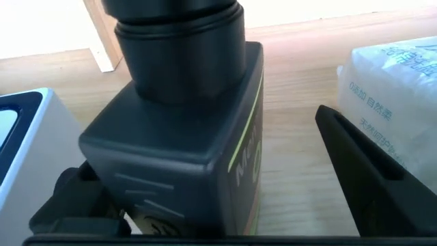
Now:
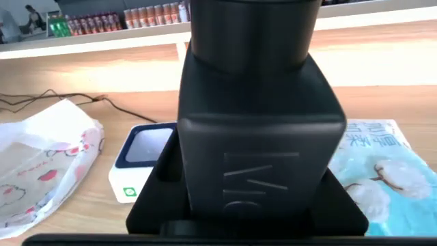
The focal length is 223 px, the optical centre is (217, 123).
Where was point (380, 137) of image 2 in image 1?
out of view
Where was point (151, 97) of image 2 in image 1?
[29, 62]
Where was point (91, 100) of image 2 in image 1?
out of view
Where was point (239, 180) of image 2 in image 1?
on the gripper
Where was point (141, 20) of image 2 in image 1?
out of view
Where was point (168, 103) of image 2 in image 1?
[59, 68]
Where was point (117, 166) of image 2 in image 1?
out of view
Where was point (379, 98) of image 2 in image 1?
[399, 22]
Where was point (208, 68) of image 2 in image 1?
on the gripper
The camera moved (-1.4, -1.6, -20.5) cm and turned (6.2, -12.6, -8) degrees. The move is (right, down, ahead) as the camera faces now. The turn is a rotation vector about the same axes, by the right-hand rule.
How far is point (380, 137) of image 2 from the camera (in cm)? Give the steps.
Same point in image 1: out of view, so can't triangulate
Estimated depth ~ 27.8 cm
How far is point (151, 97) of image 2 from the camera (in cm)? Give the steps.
Same point in image 1: (29, 62)
Lens distortion: small
Without the rotation = (29, 62) rotated by (-6.2, 12.6, 8) degrees = (111, 75)
Parallax in x = 111 - 151 = -40 px
Pixels from centre = 111 - 217 = -106 px
Depth = (focal length * move right - pixels from centre * move ahead) / parallax = (223 * (-1.4) - (-106) * (-20.5)) / (-40) = (-312.2 - 2173) / (-40) = -2485.2 / (-40) = 62.1 cm
